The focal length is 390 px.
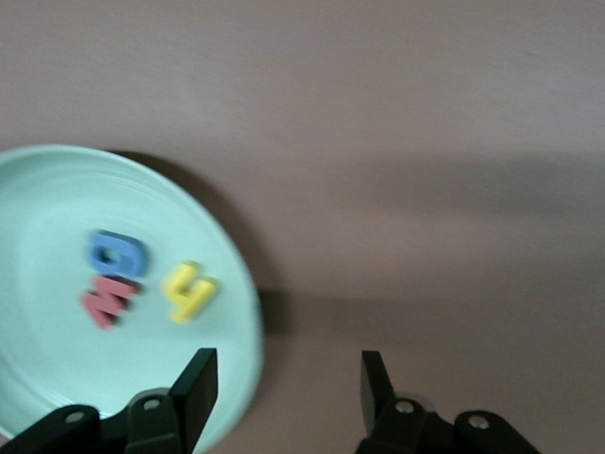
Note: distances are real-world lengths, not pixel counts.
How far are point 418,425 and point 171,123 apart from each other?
0.191 m

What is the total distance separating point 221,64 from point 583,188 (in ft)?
0.673

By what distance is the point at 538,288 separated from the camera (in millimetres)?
218

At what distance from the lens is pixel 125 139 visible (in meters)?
0.223

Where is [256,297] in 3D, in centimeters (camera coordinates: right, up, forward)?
(-2.8, -4.3, 23.6)

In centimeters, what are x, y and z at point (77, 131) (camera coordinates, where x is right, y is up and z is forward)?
(-12.8, 5.4, 22.5)

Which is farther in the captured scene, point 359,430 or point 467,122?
point 359,430

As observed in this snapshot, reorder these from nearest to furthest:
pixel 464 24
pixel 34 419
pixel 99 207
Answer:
pixel 464 24
pixel 99 207
pixel 34 419

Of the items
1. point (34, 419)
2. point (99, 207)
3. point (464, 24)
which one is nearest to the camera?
point (464, 24)

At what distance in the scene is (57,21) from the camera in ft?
0.700

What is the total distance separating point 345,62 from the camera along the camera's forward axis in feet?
0.667

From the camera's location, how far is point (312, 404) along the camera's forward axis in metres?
0.248

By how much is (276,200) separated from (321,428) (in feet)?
0.497

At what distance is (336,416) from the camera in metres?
0.248

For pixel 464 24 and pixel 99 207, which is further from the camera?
pixel 99 207

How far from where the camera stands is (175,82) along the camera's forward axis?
0.214 m

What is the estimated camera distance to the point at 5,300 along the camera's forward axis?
0.815ft

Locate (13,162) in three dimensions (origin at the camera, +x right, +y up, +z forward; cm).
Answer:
(-15.1, 3.4, 20.7)

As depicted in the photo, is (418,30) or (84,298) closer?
(418,30)

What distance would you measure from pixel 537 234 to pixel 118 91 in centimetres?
24.5

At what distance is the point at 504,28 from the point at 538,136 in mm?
57

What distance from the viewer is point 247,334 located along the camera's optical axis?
8.56 inches

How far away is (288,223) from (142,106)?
0.104m
